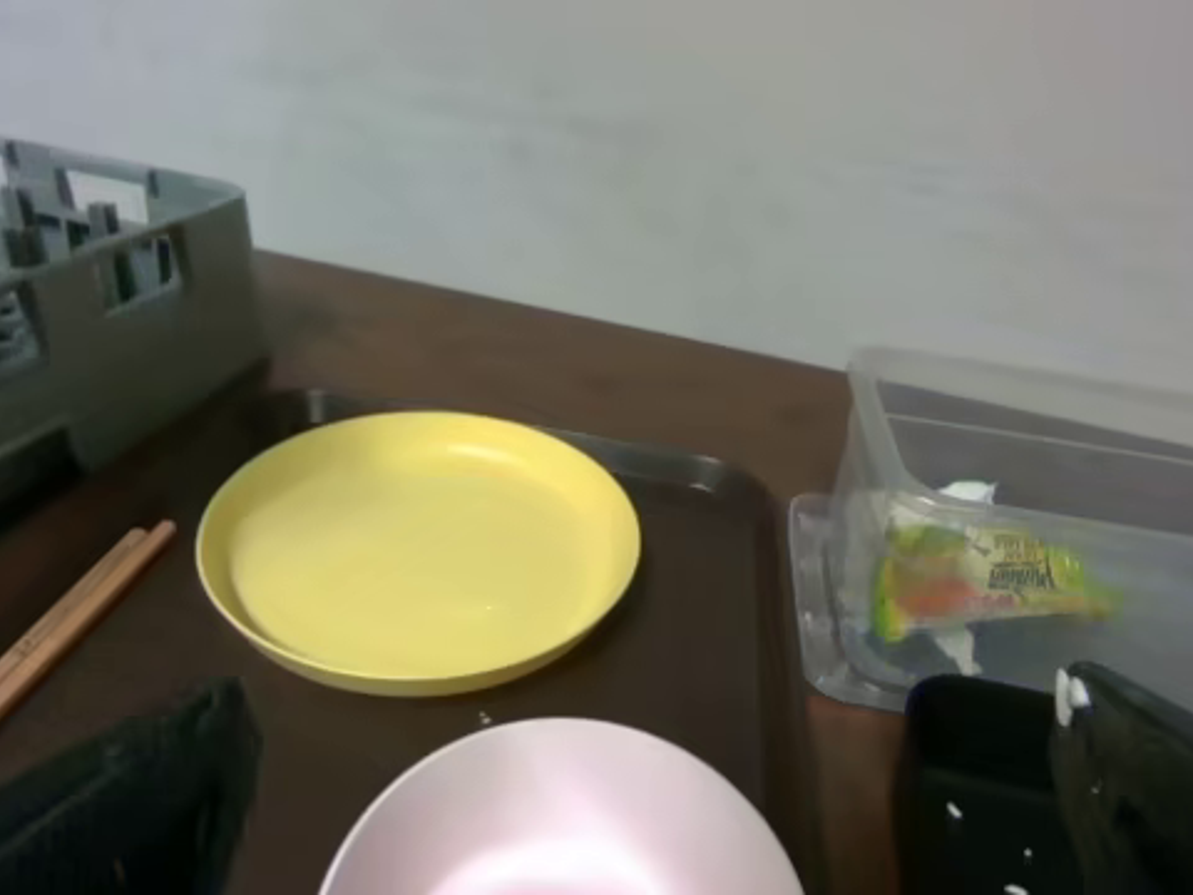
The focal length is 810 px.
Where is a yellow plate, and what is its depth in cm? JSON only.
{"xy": [423, 535], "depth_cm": 37.1}
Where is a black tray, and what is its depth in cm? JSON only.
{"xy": [682, 672], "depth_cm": 32.4}
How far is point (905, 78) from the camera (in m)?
0.510
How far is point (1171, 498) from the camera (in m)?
0.412
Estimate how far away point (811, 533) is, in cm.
41.1
